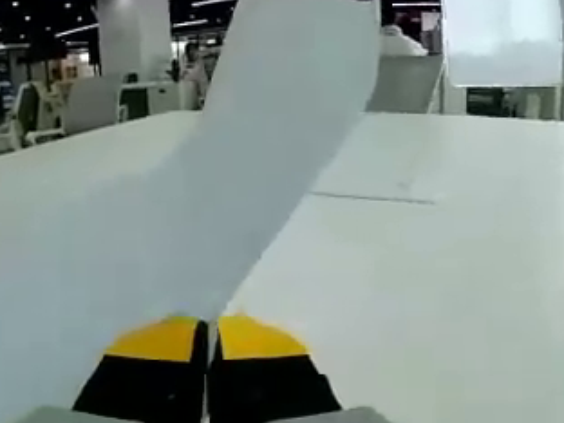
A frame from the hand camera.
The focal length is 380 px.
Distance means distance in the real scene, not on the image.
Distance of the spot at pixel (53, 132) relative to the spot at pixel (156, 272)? Roughly 2.363 m in a straight line.
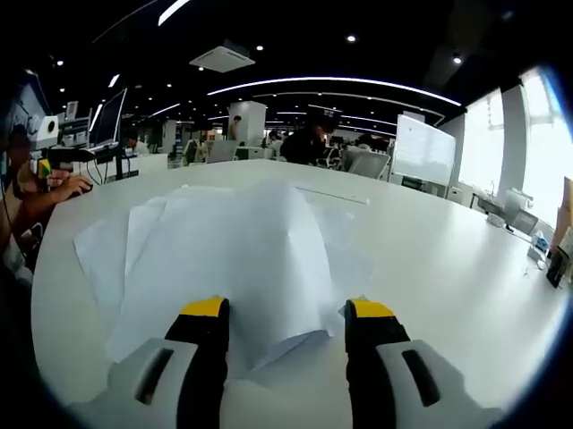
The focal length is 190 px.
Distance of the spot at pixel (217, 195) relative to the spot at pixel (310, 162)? Roughly 1.778 m in a straight line.
